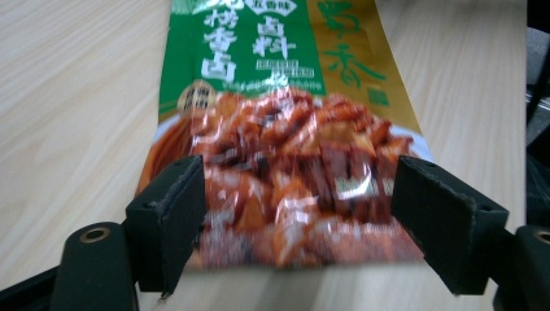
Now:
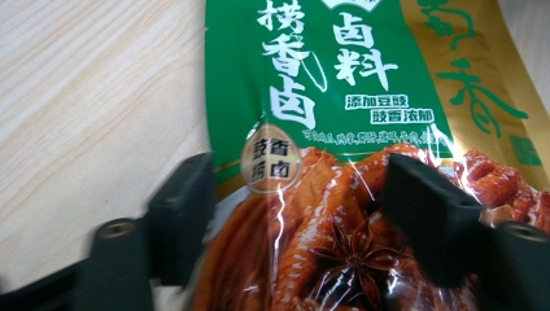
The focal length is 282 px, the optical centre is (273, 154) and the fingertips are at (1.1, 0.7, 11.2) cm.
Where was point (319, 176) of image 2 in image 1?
[227, 107]
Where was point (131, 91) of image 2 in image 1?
[118, 63]
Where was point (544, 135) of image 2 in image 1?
[394, 89]
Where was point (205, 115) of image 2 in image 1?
[160, 78]
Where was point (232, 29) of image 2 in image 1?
[187, 26]
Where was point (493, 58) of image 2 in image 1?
[368, 44]
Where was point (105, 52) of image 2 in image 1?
[102, 40]
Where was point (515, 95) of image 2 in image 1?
[379, 66]
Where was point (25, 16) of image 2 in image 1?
[48, 20]
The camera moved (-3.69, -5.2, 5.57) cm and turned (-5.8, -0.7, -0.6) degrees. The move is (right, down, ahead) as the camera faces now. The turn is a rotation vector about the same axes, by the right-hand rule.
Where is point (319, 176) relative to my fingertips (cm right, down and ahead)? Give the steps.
In image 1: (227, 107)
Lens distortion: small
Corrected for the turn = (227, 107) rotated by (5.8, 0.7, 0.6) degrees = (230, 77)
Disparity in y = 77 - 176 = -99 px
Pixels from centre = 77 - 154 = -77 px
Depth = (focal length * move down - pixels from centre * move ahead) / disparity = (282 * (-5.2) - (-77) * 5.57) / (-99) = (-1466.4 - (-428.89)) / (-99) = -1037.51 / (-99) = 10.5 cm
Right of the camera = (x - centre x) * depth / focal length = (319 - 273) * 10.5 / 282 = 1.7 cm
Down from the camera = (y - centre y) * depth / focal length = (176 - 154) * 10.5 / 282 = 0.8 cm
From the fingertips = (right, down, depth) - fingertips = (1.7, 0.8, 10.5) - (1.1, 0.7, 11.2) = (0.6, 0.1, -0.7) cm
If I closed now, would that point be between the fingertips? yes
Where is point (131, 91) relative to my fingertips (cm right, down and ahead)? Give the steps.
In image 1: (118, 63)
Lens distortion: small
Corrected for the turn = (118, 63) rotated by (5.8, 0.7, 0.6) degrees = (118, 29)
Disparity in y = 29 - 91 = -62 px
Pixels from centre = 29 - 154 = -125 px
Depth = (focal length * move down - pixels from centre * move ahead) / disparity = (282 * (-5.2) - (-125) * 5.57) / (-62) = (-1466.4 - (-696.25)) / (-62) = -770.15 / (-62) = 12.4 cm
Right of the camera = (x - centre x) * depth / focal length = (131 - 273) * 12.4 / 282 = -6.2 cm
Down from the camera = (y - centre y) * depth / focal length = (91 - 154) * 12.4 / 282 = -2.8 cm
From the fingertips = (right, down, depth) - fingertips = (-6.2, -2.8, 12.4) - (1.1, 0.7, 11.2) = (-7.3, -3.5, 1.2) cm
If I closed now, would that point be between the fingertips? no
